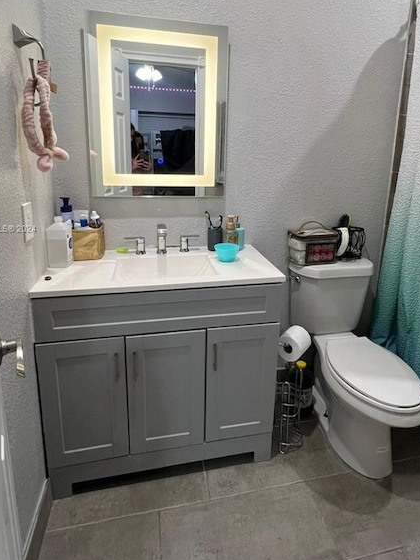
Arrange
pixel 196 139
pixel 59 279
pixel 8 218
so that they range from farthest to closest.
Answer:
pixel 196 139 → pixel 59 279 → pixel 8 218

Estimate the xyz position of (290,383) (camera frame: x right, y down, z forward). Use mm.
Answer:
(404, 491, 1809)

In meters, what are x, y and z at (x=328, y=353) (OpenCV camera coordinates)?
(0.54, 0.31, 1.62)

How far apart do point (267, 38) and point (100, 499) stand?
209 cm

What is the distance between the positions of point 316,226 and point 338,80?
2.45 ft

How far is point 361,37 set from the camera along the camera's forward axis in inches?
60.8

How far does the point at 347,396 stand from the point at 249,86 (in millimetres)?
1425

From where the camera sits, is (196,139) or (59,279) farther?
(196,139)

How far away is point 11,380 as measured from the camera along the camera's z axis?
1.14 meters

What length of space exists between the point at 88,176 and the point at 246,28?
100 cm

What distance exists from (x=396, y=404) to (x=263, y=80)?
149cm

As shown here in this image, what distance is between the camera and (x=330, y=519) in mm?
1439

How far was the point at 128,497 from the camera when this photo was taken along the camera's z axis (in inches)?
60.5

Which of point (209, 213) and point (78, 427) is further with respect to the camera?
point (209, 213)

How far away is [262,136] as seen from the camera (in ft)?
5.37

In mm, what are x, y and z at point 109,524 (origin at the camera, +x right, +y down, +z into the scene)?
(-357, 866, 1443)

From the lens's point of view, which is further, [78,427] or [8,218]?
[78,427]

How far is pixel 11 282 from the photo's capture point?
108 cm

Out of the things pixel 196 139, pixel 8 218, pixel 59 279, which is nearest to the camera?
pixel 8 218

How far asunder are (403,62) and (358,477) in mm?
1976

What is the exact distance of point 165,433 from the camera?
1.53 metres

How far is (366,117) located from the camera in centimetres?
169

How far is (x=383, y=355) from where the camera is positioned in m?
1.61
